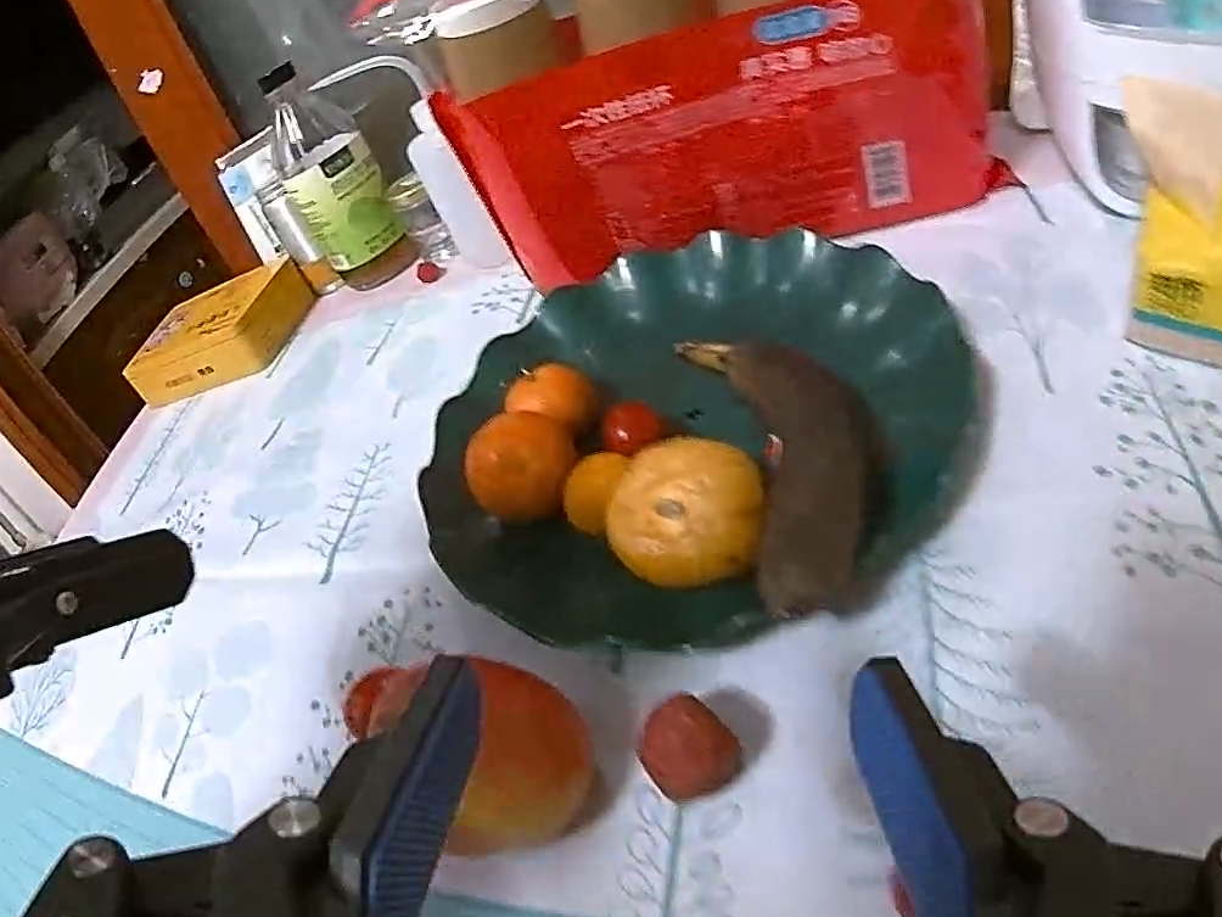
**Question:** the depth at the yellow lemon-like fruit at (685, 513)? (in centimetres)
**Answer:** 23.8

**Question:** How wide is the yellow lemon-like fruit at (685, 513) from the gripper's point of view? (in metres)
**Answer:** 0.052

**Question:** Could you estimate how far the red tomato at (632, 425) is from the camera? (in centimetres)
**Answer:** 30.1

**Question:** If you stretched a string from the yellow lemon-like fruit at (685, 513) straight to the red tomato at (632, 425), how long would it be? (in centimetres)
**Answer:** 7.4

